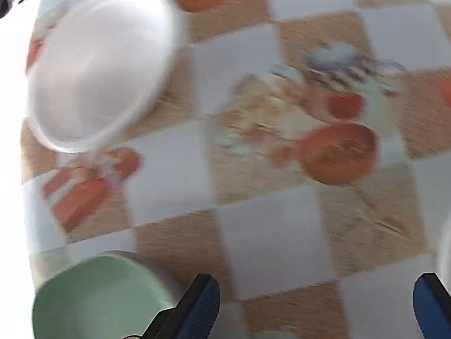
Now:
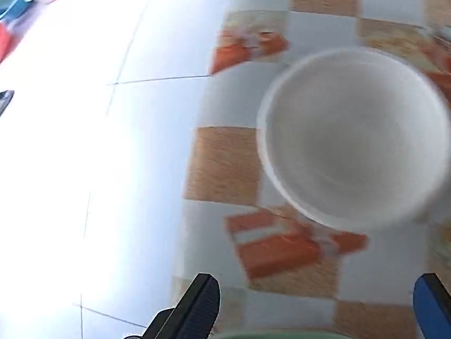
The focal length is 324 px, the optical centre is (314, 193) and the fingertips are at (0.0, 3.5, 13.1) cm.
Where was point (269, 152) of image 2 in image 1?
[36, 116]
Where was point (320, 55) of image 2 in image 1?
[66, 21]
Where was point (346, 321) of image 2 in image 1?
[146, 246]
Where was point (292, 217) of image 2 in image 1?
[84, 165]
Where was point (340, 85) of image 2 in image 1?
[87, 35]
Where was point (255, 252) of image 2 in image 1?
[64, 207]
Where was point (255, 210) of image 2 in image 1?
[57, 171]
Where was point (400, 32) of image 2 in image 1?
out of view
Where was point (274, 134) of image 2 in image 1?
[39, 102]
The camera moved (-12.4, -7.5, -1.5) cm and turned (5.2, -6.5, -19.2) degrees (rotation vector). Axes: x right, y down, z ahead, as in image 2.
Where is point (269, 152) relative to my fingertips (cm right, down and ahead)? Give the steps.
In image 1: (36, 116)
Lens distortion: too large to triangulate
Depth by eye ≈ 20.6 cm
Right of the camera = (x - centre x) × depth / focal length = (269 - 314) × 20.6 / 324 = -2.9 cm
Down from the camera = (y - centre y) × depth / focal length = (152 - 193) × 20.6 / 324 = -2.6 cm
From the fingertips = (right, down, depth) - fingertips = (-2.9, -2.6, 20.6) - (0.0, 3.5, 13.1) = (-2.9, -6.1, 7.5) cm
Is that point where the fingertips would close? no
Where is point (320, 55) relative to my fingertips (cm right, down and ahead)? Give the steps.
In image 1: (66, 21)
Lens distortion: too large to triangulate
Depth by eye ≈ 21.5 cm
Right of the camera ≈ 0.4 cm
Down from the camera ≈ -9.7 cm
From the fingertips = (right, down, depth) - fingertips = (0.4, -9.7, 21.5) - (0.0, 3.5, 13.1) = (0.4, -13.2, 8.4) cm
Is that point where the fingertips would close? no
